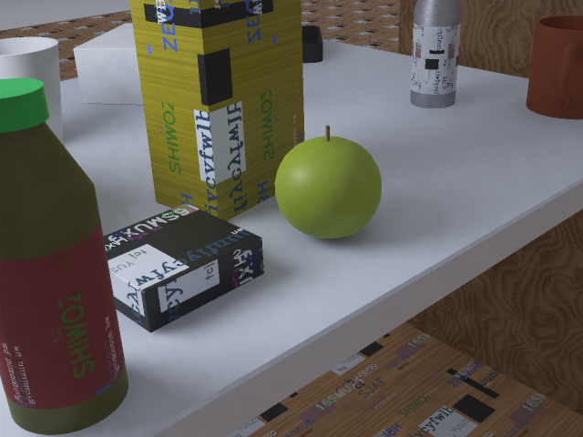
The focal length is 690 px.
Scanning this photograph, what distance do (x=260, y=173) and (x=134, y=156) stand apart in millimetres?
162

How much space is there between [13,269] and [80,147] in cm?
39.3

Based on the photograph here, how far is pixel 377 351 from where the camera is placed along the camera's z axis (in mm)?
1449

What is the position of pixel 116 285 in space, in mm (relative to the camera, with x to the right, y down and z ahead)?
(-98, 37, 389)

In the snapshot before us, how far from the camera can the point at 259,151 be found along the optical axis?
19.99 inches

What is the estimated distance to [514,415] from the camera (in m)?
1.27

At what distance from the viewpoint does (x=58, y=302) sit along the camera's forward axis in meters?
0.28

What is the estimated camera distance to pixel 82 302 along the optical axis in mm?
292

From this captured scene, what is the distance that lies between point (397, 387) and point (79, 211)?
3.789 ft

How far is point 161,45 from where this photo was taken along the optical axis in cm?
46.1

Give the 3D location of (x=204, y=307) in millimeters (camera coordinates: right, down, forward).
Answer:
(-50, 51, 400)

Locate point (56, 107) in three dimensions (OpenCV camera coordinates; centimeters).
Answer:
(-21.6, -10.1, 63.8)

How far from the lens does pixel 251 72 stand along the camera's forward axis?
479mm

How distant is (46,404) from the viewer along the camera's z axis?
0.30m

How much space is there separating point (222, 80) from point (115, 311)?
0.647ft

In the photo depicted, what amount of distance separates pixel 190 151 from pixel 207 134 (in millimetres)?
24

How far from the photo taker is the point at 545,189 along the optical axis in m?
0.53
